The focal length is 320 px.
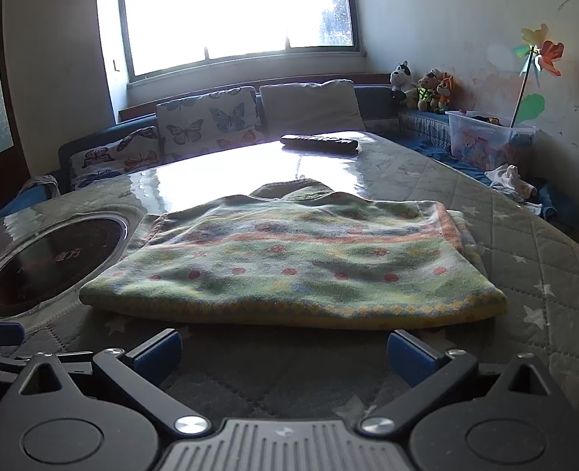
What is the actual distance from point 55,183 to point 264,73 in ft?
5.914

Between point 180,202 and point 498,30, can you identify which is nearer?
point 180,202

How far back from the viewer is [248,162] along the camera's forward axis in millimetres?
557

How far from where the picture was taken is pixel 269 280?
8.13 inches

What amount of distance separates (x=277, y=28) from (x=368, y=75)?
0.930 metres

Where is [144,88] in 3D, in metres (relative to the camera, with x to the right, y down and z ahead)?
(-1.162, -1.210, 2.197)

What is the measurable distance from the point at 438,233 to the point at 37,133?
94.65 inches

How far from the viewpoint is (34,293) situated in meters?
0.263

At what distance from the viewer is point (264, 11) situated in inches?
89.68

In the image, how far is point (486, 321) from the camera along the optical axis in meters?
0.176

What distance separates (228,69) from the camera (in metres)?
2.323

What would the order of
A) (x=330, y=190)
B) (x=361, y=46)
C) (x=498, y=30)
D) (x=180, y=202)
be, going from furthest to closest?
(x=361, y=46) > (x=498, y=30) > (x=180, y=202) > (x=330, y=190)

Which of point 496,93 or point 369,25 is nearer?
point 496,93

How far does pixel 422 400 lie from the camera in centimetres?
6.3

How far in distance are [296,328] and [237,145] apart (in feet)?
5.538

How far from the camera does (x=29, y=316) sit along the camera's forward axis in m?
0.226

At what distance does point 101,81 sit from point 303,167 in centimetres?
190.7

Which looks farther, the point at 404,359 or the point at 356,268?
the point at 356,268

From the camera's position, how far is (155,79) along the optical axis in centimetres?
219.6

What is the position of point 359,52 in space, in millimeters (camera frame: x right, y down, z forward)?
(632, -1669, 2506)

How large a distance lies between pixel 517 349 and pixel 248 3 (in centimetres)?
297.8

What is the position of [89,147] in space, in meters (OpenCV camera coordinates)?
(-1.247, -0.574, 1.658)

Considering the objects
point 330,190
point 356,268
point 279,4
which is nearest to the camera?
point 356,268
